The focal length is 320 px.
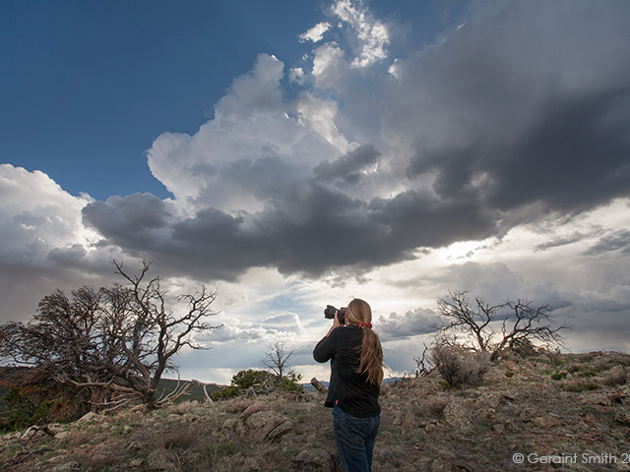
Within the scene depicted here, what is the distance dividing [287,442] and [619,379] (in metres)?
7.88

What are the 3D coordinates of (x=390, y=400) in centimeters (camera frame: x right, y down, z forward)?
(226, 508, 990)

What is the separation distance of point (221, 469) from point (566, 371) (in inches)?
421

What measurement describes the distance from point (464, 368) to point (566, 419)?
14.4ft

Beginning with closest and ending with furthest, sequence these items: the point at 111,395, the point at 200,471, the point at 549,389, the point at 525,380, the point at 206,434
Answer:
the point at 200,471
the point at 206,434
the point at 549,389
the point at 525,380
the point at 111,395

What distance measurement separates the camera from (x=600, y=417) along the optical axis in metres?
6.03

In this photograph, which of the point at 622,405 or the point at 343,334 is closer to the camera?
the point at 343,334

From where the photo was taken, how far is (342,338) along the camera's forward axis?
349cm

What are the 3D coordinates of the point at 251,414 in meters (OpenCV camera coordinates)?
(-1.59, 4.46, 7.91)

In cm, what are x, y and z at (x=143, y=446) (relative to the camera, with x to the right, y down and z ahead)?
(-331, 410, 608)

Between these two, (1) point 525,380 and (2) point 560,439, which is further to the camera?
(1) point 525,380

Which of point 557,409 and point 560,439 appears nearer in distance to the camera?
point 560,439

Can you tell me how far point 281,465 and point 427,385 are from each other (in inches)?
294

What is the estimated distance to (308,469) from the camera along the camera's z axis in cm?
489

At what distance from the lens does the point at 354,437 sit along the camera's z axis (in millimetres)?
3296

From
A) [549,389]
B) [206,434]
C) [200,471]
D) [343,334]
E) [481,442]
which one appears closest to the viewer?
[343,334]

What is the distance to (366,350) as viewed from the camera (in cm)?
335

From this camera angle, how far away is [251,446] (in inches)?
242

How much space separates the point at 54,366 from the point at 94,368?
369 cm

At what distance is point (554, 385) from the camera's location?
8736 mm

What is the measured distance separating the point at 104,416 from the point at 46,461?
197 inches

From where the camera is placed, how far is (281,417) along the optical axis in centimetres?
724

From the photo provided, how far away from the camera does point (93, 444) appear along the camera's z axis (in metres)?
6.76
